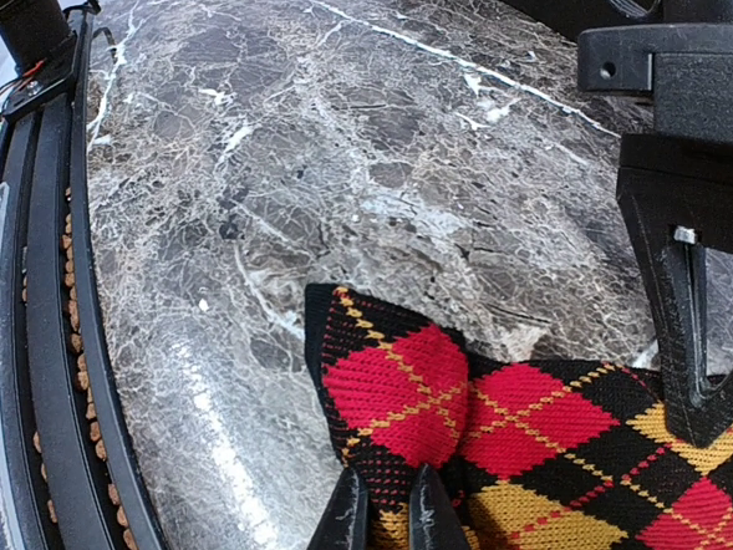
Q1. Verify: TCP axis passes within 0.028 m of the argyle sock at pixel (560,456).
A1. no

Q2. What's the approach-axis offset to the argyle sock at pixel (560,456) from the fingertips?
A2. Something like 0.3 in.

